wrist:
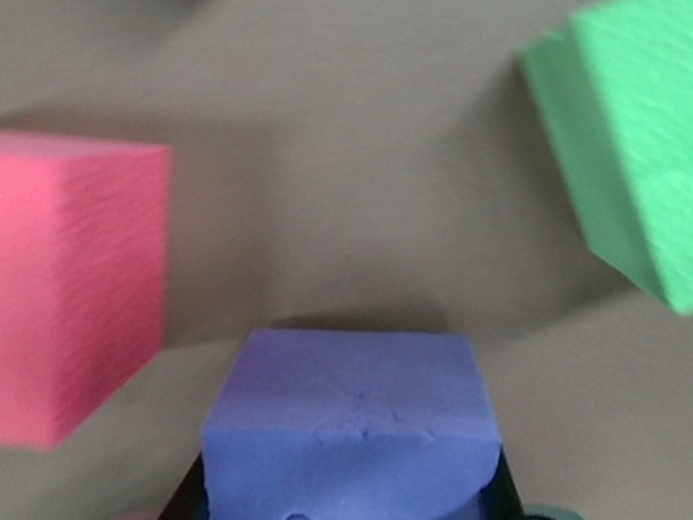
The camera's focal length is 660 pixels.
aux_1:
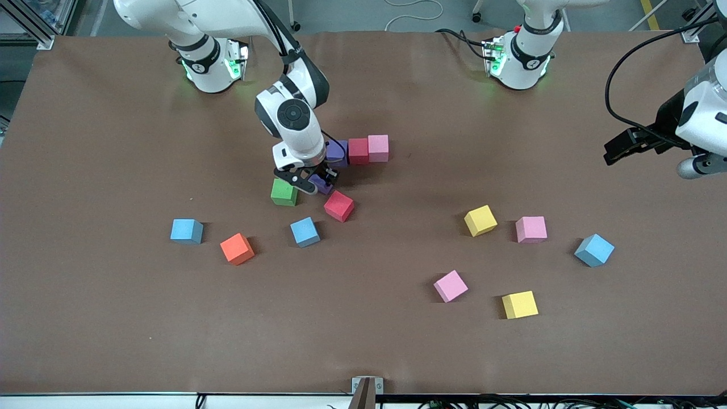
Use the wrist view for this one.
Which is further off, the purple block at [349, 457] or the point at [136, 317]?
the point at [136, 317]
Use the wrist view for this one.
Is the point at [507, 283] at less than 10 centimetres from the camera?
no
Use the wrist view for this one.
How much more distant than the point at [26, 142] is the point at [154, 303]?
2.5 centimetres
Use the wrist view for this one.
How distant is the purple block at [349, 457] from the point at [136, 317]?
7.4 centimetres
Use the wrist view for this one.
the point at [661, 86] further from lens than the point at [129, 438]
no
